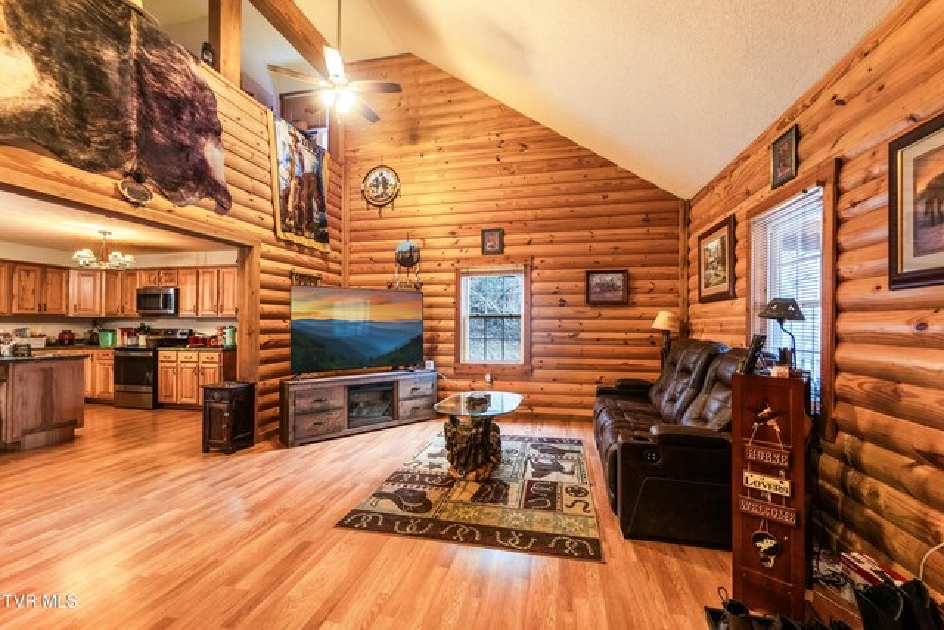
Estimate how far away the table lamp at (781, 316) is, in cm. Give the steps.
Opposite edges: (761, 309), (797, 367)
True span ≈ 38.2 cm
Apparent span = √((797 − 761)² + (367 − 309)²) = 68 px
Focal length ≈ 380 px
Distance from the camera = focal length × true span / apparent span = 380 × 38.2 / 68 = 213.5 cm
